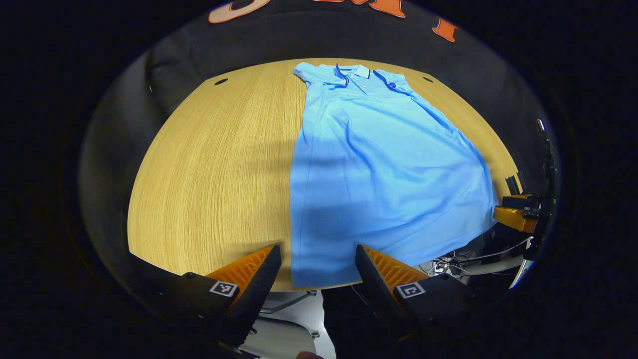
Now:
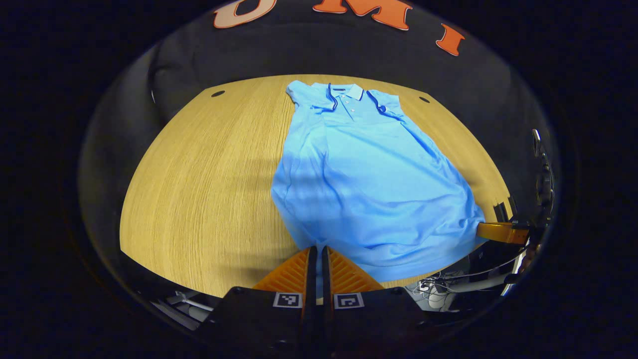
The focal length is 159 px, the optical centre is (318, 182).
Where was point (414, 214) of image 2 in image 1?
[439, 181]
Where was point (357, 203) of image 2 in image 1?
[386, 167]
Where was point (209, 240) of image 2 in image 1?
[230, 220]
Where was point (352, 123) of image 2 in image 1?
[366, 97]
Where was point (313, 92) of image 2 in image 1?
[321, 72]
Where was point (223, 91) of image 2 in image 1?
[226, 79]
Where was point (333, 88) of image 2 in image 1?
[340, 68]
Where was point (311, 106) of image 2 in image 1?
[323, 83]
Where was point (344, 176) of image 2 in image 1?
[369, 141]
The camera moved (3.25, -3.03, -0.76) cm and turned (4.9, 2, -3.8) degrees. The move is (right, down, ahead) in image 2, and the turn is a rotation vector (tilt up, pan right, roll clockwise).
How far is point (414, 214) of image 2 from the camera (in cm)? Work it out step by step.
Match in image 1: (439, 181)
Lens distortion: too large to triangulate
Estimated depth: about 19.2 cm
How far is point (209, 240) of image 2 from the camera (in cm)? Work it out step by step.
Match in image 1: (230, 220)
Lens distortion: too large to triangulate
Estimated depth: about 16.9 cm
